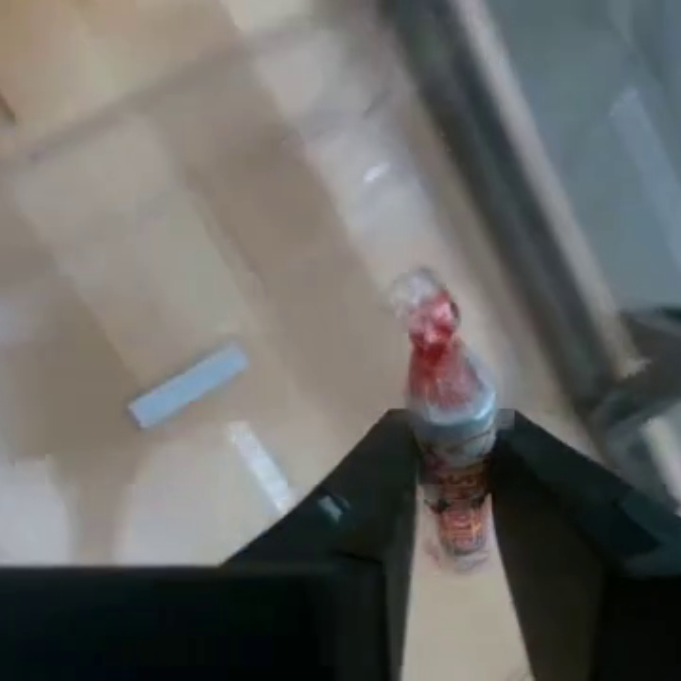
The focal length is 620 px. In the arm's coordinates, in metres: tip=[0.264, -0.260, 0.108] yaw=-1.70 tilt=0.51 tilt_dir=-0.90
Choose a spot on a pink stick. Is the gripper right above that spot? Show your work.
Pink stick: pixel (447, 426)
Going straight down, the gripper lands at: (313, 389)
Offset right in the image ≈ -0.011 m, after correcting for the viewing angle (in raw pixels, the point is right of the landing spot)
Offset up in the image ≈ 0.006 m, after correcting for the viewing angle (in raw pixels, the point is below the landing spot)
Image right, in the arm's axes = (cos(yaw), sin(yaw)) = (cos(-1.70), sin(-1.70)) = (-0.129, -0.992)
Image up, in the arm's axes = (-sin(yaw), cos(yaw)) = (0.992, -0.129)
Move = offset right × image right + offset up × image up = -0.011 × (-0.129, -0.992) + 0.006 × (0.992, -0.129) = (0.007, 0.010) m
Target = tip + move = (0.264, -0.260) + (0.007, 0.010) = (0.271, -0.250) m
Length of the move = √(0.007² + 0.010²) = 0.012 m
Lined up (within 0.02 m)? 0.012 < 0.02, so yes
